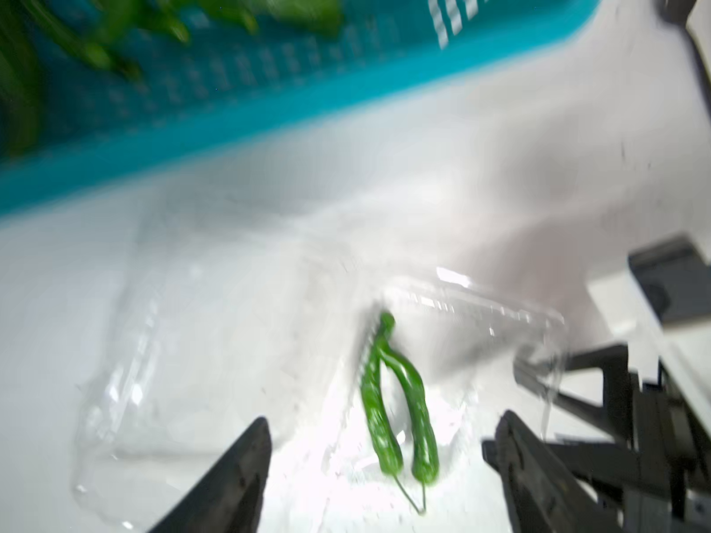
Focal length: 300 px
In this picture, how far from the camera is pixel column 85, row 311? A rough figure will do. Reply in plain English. Its depth is about 19 centimetres.
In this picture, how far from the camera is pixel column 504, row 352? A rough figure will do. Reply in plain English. Its depth is about 24 centimetres.
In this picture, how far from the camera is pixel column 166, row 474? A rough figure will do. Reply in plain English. Its depth is about 20 centimetres.
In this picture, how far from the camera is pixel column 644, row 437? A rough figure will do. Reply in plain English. Its depth is about 14 centimetres.
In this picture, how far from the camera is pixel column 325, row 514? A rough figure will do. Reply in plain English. Its depth is about 22 centimetres.
